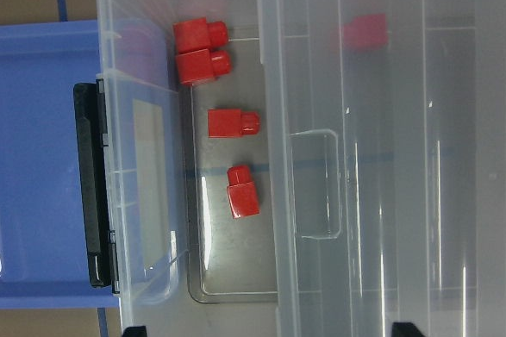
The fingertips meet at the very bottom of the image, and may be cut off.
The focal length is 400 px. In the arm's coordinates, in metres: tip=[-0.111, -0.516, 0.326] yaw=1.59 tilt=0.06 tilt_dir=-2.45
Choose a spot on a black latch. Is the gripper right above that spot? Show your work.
Black latch: pixel (92, 183)
Going straight down, the gripper lands at: (258, 218)
Offset right in the image: about -0.140 m
Offset up in the image: about 0.055 m
Image right, in the arm's axes = (cos(yaw), sin(yaw)) = (cos(1.59), sin(1.59)) = (-0.019, 1.000)
Image up, in the arm's axes = (-sin(yaw), cos(yaw)) = (-1.000, -0.019)
Move = offset right * image right + offset up * image up = -0.140 * (-0.019, 1.000) + 0.055 * (-1.000, -0.019) = (-0.052, -0.141) m
Goal = tip + move = (-0.111, -0.516) + (-0.052, -0.141) = (-0.163, -0.657) m
Length of the move = sqrt((-0.052)^2 + (-0.141)^2) = 0.150 m
Lined up (within 0.02 m)? 0.150 >= 0.02, so no
